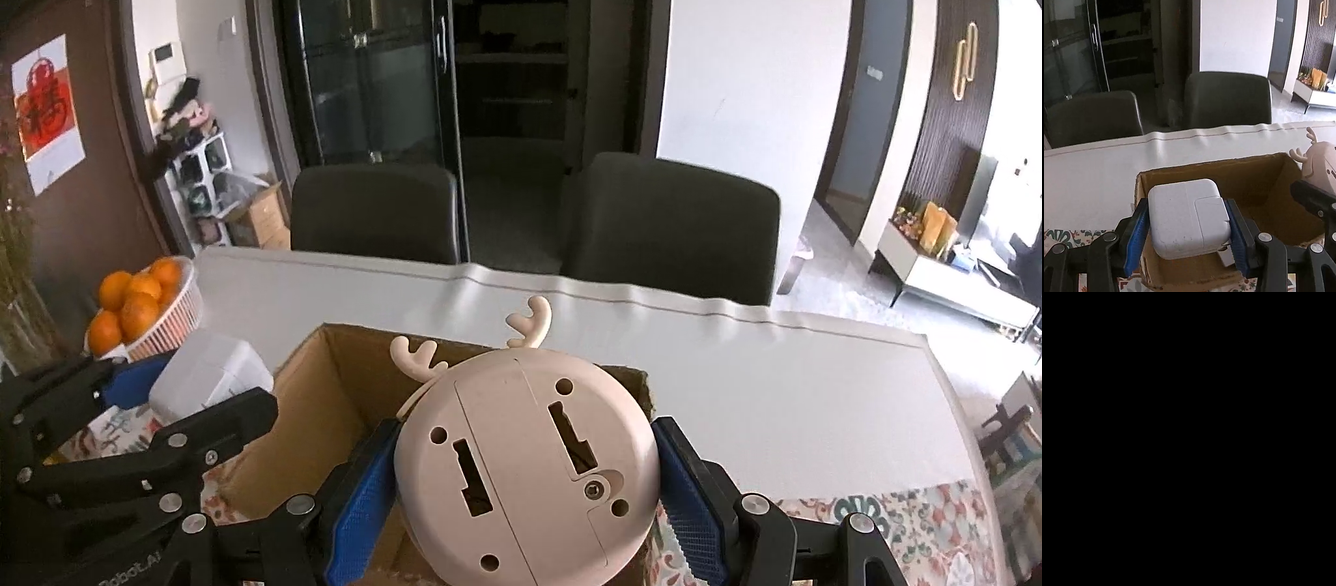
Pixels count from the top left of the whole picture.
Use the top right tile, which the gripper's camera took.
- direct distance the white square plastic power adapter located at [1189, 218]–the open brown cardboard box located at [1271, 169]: 229 millimetres
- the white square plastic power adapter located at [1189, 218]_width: 44 millimetres
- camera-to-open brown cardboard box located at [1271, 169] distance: 278 millimetres
